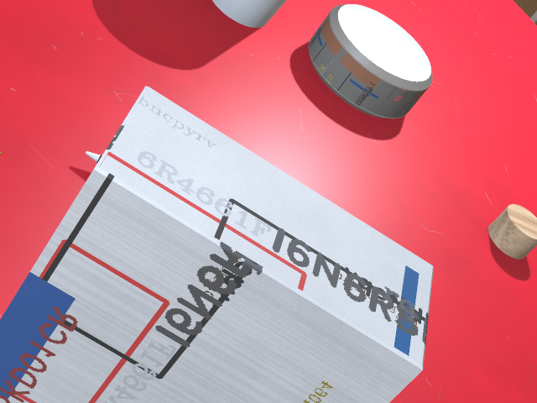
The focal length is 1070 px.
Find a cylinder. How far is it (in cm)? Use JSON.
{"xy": [514, 232], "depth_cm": 68.3}
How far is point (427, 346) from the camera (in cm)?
57.8
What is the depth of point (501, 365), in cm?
60.3
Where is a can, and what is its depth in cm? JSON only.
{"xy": [370, 61], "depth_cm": 69.9}
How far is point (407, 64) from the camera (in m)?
0.725
